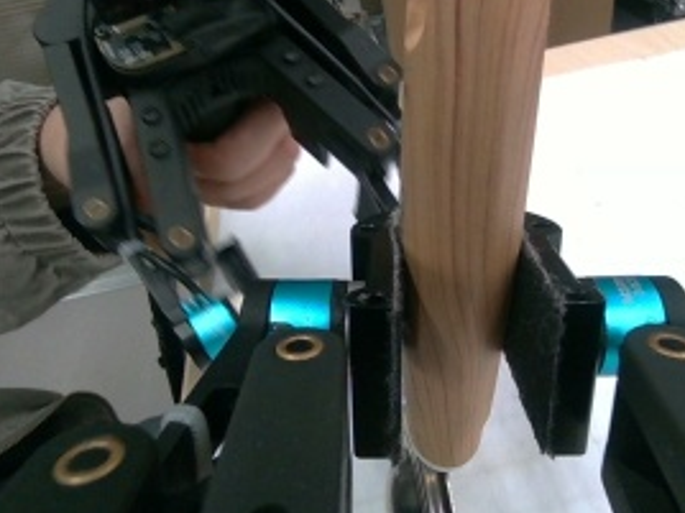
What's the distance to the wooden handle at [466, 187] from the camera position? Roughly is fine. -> Roughly 8 cm.
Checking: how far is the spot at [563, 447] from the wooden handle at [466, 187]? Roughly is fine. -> My estimate is 4 cm.
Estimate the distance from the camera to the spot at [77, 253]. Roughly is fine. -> Looks like 26 cm.
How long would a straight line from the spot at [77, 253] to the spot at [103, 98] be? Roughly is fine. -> About 12 cm apart.
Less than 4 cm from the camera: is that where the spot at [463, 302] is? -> no
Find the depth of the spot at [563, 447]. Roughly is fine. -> About 8 cm.
